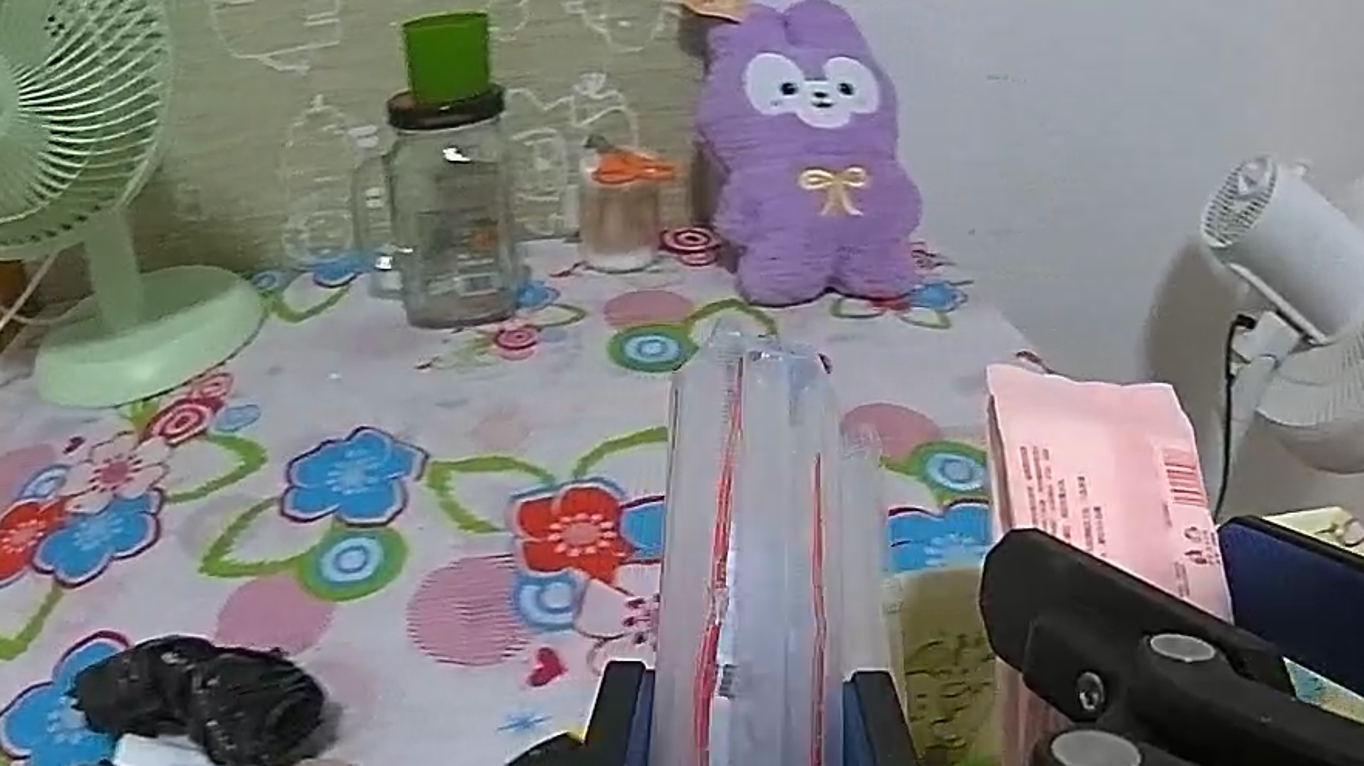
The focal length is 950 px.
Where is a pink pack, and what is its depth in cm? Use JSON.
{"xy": [1100, 473], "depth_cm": 14.9}
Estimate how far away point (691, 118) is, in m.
0.67
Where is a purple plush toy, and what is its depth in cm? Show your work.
Location: (814, 156)
Edge pixels: (712, 171), (900, 144)
Size in pixels = √((900 - 712)² + (171 - 144)²) = 190 px
Actual size ≈ 12.5 cm
Depth = focal length · actual size / size in pixels = 950 · 12.5 / 190 = 62.5 cm
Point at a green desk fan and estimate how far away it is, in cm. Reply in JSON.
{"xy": [11, 110], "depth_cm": 34.6}
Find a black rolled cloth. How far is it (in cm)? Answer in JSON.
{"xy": [212, 704], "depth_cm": 26.9}
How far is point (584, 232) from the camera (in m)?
0.63
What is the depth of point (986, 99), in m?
0.71
